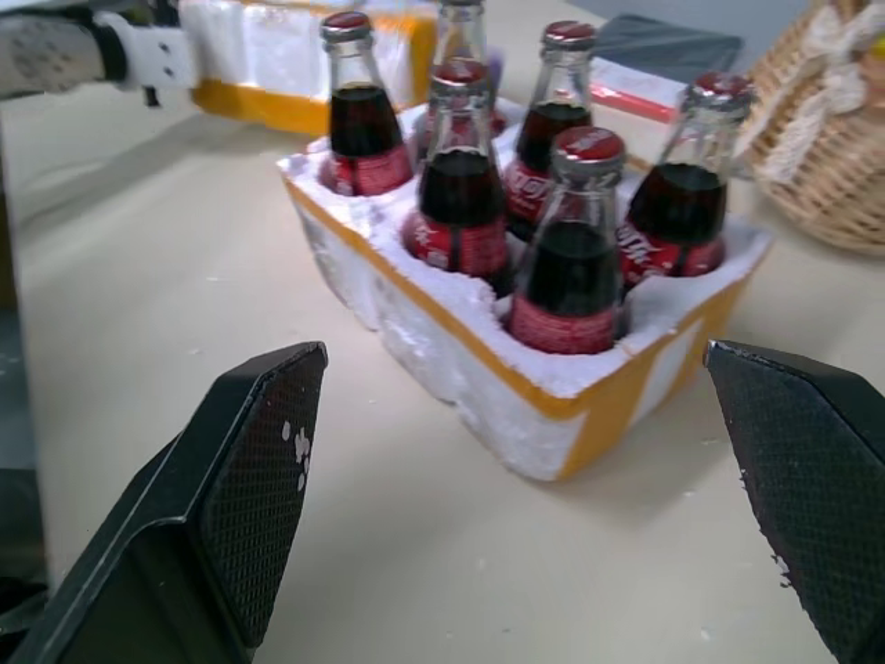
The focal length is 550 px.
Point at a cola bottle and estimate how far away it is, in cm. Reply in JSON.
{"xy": [567, 291], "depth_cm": 22.8}
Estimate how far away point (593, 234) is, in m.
0.216
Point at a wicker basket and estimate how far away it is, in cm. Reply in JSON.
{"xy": [834, 199], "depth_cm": 38.8}
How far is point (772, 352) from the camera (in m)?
0.088
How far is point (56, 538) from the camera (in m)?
0.292
